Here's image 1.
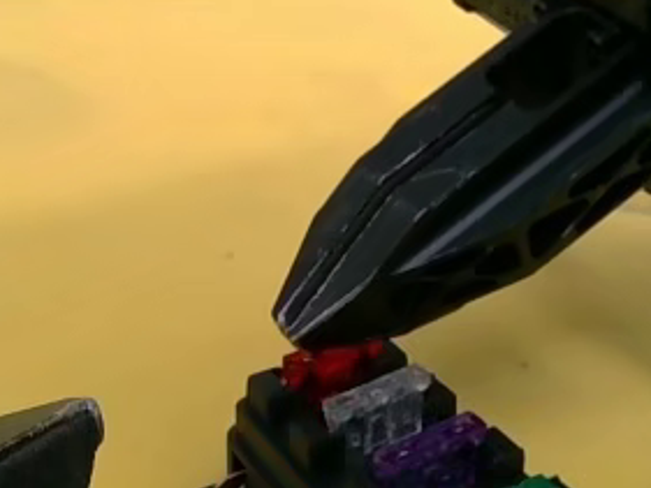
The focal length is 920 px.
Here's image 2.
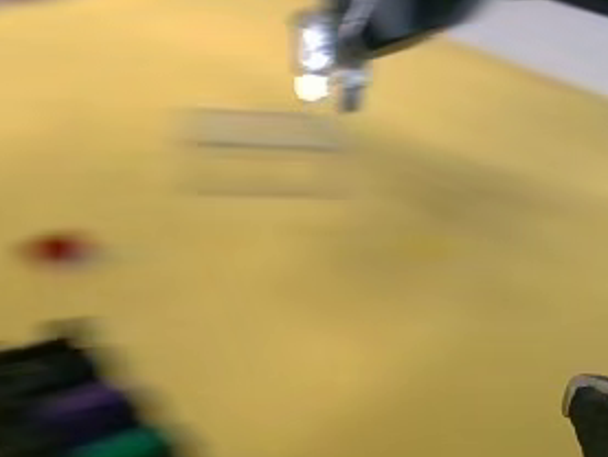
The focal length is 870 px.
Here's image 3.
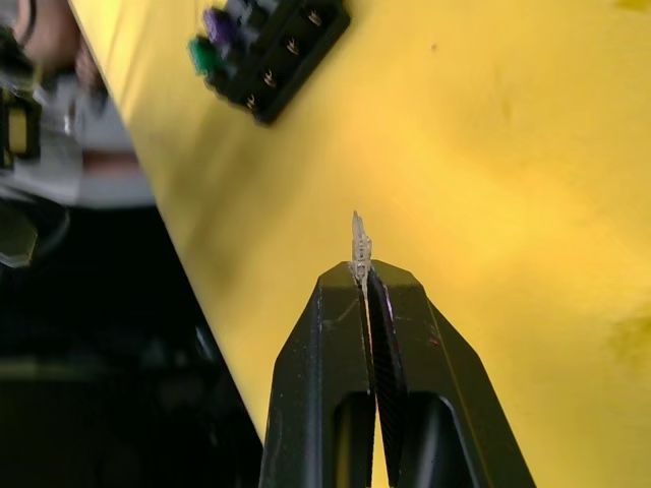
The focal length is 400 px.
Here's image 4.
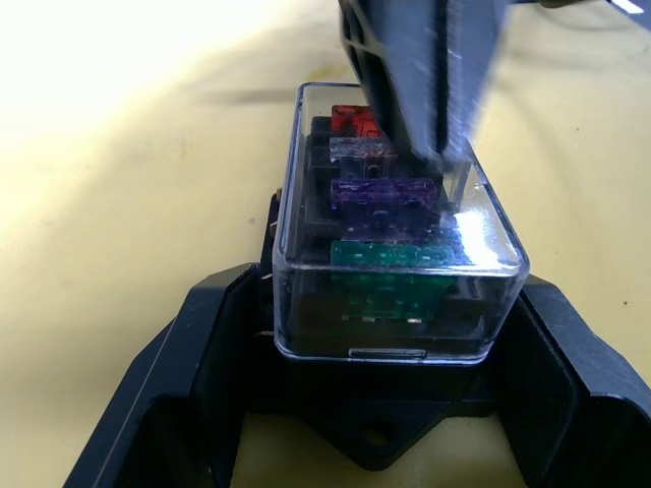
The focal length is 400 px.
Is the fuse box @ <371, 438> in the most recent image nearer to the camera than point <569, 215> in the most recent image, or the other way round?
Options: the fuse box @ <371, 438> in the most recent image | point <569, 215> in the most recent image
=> the fuse box @ <371, 438> in the most recent image
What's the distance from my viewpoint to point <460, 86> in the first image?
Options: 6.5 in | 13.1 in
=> 6.5 in
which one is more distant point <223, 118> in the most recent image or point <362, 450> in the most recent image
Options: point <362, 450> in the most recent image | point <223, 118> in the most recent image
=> point <223, 118> in the most recent image
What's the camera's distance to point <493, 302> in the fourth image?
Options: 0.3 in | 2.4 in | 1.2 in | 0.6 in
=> 2.4 in
